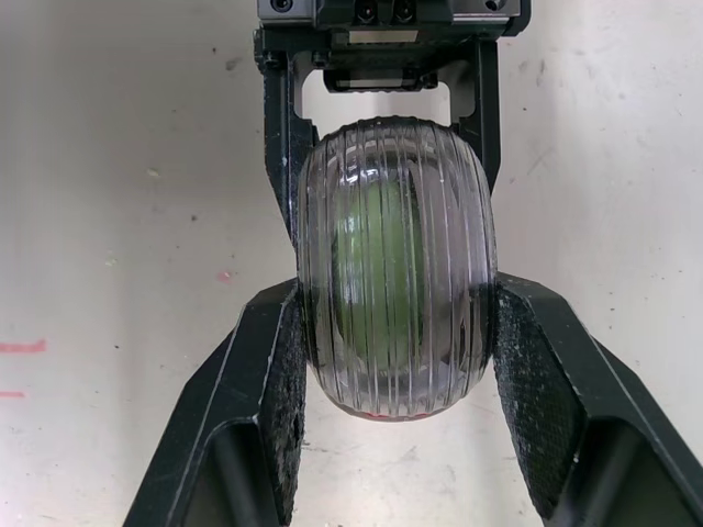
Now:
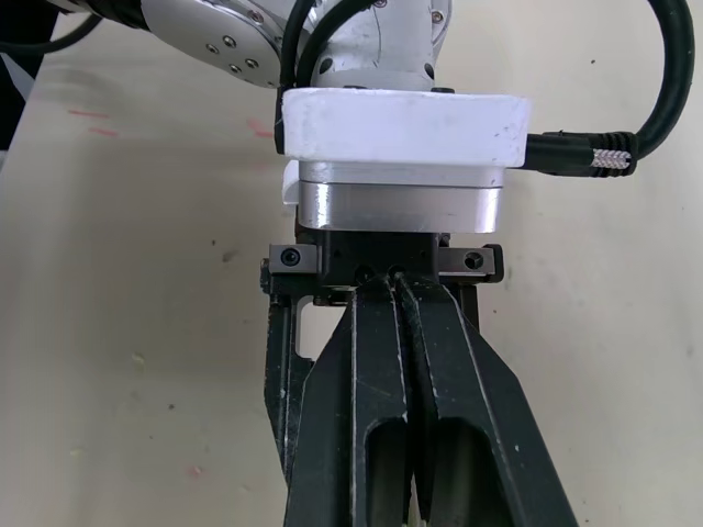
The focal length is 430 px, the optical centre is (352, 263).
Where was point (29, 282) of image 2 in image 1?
[30, 105]
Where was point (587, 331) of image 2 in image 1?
[626, 126]
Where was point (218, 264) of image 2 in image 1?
[221, 72]
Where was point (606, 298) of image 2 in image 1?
[652, 89]
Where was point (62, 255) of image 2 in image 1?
[57, 74]
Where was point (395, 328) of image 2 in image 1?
on the gripper
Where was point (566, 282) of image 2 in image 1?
[606, 74]
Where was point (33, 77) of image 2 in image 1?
out of view
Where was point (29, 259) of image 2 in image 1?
[24, 80]
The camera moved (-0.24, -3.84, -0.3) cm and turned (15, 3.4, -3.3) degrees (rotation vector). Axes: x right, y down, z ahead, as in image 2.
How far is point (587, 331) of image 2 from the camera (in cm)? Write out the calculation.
In image 1: (626, 126)
Lens distortion: small
With the camera's turn undone = (626, 126) rotated by (-15, -3.4, 3.3) degrees = (585, 259)
Disparity in y = 259 - 331 = -72 px
Pixels from centre = 259 - 263 = -4 px
Depth = (focal length * move down - pixels from centre * move ahead) / disparity = (430 * (-3.84) - (-4) * (-0.3)) / (-72) = (-1651.2 - 1.2) / (-72) = -1652.4 / (-72) = 23.0 cm
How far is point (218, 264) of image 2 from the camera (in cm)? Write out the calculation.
In image 1: (221, 72)
Lens distortion: small
With the camera's turn undone = (221, 72) rotated by (-15, -3.4, 3.3) degrees = (211, 186)
Disparity in y = 186 - 264 = -78 px
Pixels from centre = 186 - 263 = -77 px
Depth = (focal length * move down - pixels from centre * move ahead) / disparity = (430 * (-3.84) - (-77) * (-0.3)) / (-78) = (-1651.2 - 23.1) / (-78) = -1674.3 / (-78) = 21.5 cm
